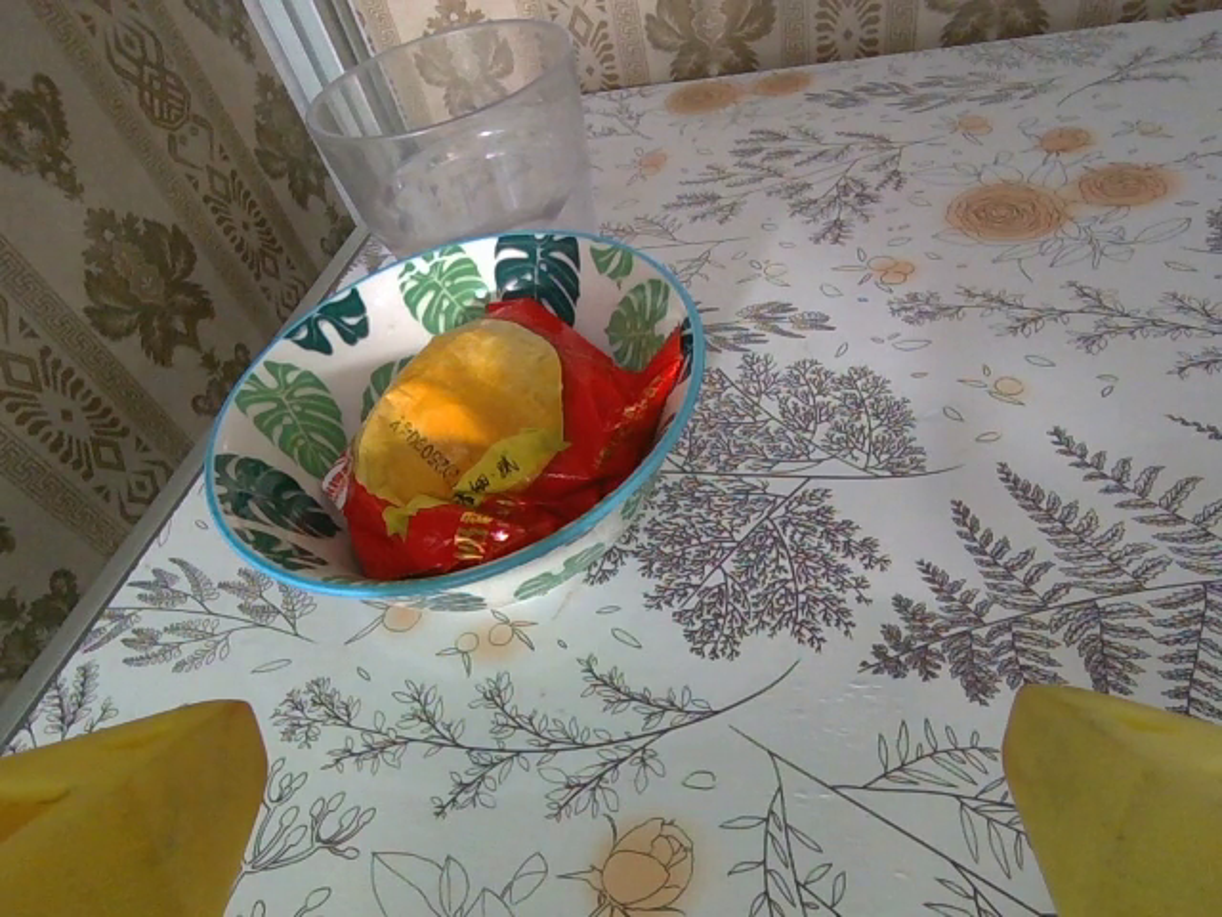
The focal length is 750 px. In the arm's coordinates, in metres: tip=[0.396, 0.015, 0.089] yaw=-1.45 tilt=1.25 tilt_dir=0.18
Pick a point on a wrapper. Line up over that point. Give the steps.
Wrapper: at (501, 444)
Spot straight below the gripper: (700, 897)
Gap right in the picture ~ -0.035 m
Gap up in the picture ~ 0.088 m
Picture right, in the arm's axes = (cos(yaw), sin(yaw)) = (cos(-1.45), sin(-1.45)) = (0.121, -0.993)
Picture up, in the arm's axes = (-sin(yaw), cos(yaw)) = (0.993, 0.121)
Move = gap right * picture right + gap up * picture up = -0.035 * (0.121, -0.993) + 0.088 * (0.993, 0.121) = (0.083, 0.045) m
Goal = tip + move = (0.396, 0.015) + (0.083, 0.045) = (0.479, 0.060) m
Distance to move = sqrt(0.083**2 + 0.045**2) = 0.094 m
Lined up already (within 0.02 m)? 0.094 >= 0.02, so no
